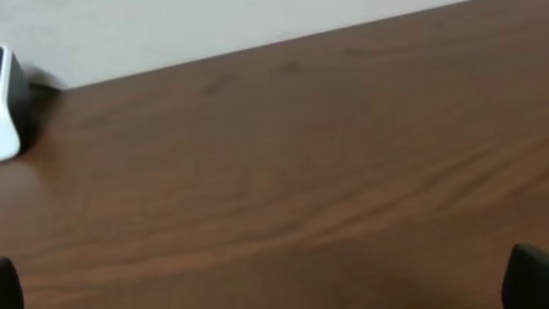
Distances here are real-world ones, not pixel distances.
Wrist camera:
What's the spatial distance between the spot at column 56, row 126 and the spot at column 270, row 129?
Just about 0.25m.
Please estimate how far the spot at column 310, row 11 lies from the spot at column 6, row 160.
0.38m
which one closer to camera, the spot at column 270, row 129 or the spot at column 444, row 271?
The spot at column 444, row 271, by the look of it.
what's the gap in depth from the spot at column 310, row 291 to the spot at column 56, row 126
The spot at column 56, row 126 is farther by 0.22m.
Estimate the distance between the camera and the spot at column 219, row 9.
I'd estimate 0.57m.
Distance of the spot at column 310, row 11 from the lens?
Estimated at 0.58m.
